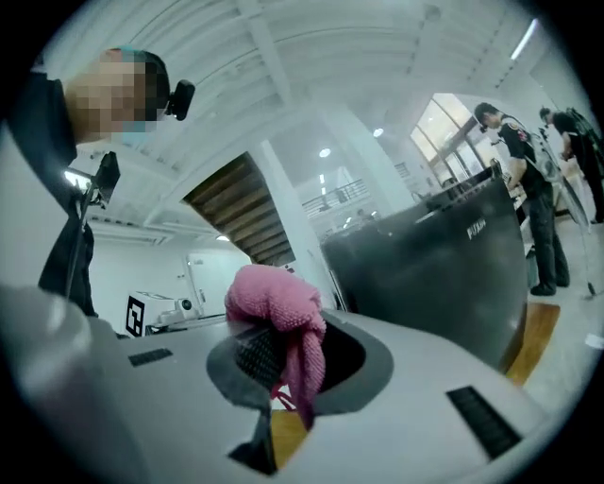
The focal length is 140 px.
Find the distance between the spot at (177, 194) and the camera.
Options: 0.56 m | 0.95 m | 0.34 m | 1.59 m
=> 1.59 m
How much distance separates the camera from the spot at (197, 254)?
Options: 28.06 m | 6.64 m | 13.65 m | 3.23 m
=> 3.23 m
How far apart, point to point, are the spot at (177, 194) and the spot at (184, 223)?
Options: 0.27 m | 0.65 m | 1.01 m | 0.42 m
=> 1.01 m
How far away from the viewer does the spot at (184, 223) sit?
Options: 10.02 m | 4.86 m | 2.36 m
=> 2.36 m
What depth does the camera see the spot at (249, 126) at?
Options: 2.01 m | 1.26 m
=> 1.26 m
